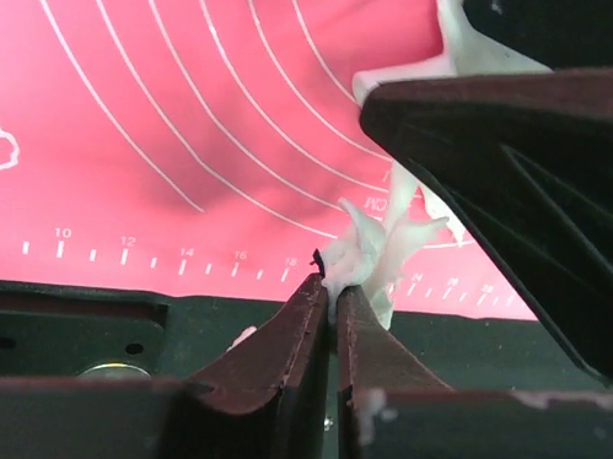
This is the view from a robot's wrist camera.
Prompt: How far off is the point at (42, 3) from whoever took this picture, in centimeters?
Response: 13.4 cm

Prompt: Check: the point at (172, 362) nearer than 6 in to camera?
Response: nope

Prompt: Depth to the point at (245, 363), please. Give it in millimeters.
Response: 87 mm

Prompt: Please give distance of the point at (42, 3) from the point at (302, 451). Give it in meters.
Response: 0.121 m

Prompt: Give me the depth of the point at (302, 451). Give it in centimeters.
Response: 8.6 cm

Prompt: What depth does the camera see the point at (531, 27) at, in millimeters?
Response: 138 mm

